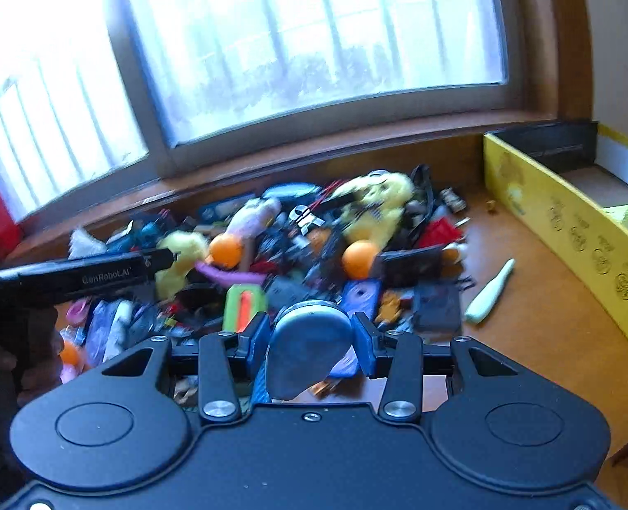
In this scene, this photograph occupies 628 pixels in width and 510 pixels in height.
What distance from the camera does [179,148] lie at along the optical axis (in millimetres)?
484

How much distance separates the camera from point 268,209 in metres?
0.365

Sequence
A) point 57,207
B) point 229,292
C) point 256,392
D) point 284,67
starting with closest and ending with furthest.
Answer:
point 256,392
point 229,292
point 284,67
point 57,207

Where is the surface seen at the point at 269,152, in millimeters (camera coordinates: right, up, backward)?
(-70, 163, -467)

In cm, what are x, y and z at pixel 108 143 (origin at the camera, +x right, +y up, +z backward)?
(-49.8, 26.7, -58.6)

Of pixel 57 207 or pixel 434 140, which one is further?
pixel 57 207

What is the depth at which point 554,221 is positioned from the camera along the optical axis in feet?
0.902

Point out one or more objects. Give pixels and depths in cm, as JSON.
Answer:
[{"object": "yellow cardboard box", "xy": [569, 229], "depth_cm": 25.1}, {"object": "wooden desk", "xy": [540, 315], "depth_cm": 23.7}]

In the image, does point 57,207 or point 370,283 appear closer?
point 370,283

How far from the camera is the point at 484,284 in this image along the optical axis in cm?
28.8

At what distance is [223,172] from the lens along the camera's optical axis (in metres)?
0.446

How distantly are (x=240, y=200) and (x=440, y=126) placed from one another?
12.83 inches

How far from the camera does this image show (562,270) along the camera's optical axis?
26.6 cm

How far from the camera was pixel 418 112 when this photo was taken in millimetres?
472

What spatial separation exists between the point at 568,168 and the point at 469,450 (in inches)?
23.77

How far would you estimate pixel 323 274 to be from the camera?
32.9cm

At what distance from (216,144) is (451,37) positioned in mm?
466

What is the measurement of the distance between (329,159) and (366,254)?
170 mm
